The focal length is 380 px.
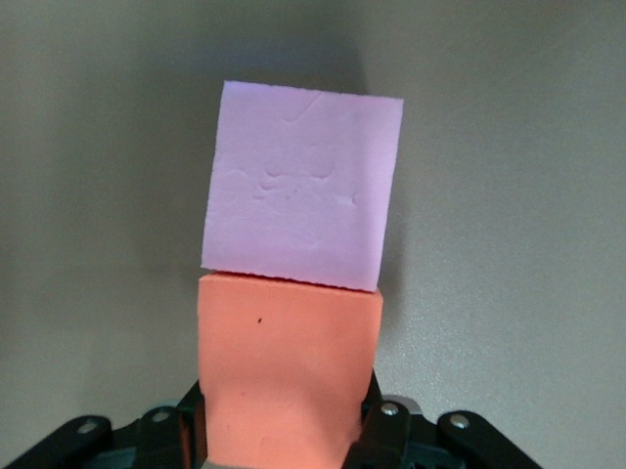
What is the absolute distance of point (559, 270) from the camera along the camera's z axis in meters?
0.17

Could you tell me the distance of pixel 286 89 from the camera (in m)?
0.12

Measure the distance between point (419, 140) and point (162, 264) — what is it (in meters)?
0.14

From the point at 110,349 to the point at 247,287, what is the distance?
0.12 m

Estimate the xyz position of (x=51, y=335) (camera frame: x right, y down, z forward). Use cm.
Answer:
(-13.7, 5.2, 19.5)

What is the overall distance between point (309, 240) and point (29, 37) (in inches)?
7.43

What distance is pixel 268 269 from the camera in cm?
12.3

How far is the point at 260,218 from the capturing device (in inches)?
4.90

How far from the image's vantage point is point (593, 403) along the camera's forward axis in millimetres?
175

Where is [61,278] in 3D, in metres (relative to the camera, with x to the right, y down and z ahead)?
(-0.131, 0.022, 0.193)

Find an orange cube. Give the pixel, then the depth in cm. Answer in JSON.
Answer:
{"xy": [290, 377], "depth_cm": 12.0}

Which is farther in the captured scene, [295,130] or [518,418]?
[518,418]

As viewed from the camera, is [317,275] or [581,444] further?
[581,444]

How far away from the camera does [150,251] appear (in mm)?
189

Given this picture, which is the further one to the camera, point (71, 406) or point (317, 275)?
point (71, 406)

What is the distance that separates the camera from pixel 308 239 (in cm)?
12.3

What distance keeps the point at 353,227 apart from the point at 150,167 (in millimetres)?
119

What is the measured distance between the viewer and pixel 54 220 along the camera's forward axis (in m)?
0.19
